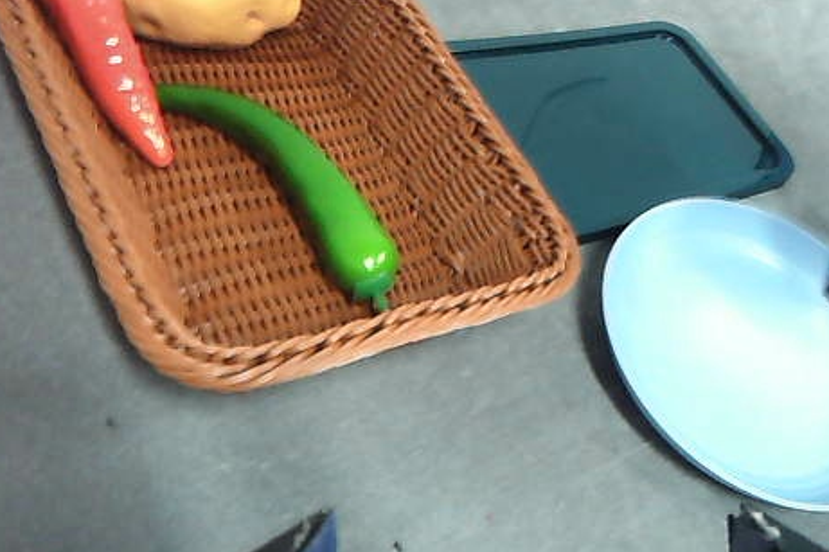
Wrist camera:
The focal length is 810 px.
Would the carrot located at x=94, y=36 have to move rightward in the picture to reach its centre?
yes
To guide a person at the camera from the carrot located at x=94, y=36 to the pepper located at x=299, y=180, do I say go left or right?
right
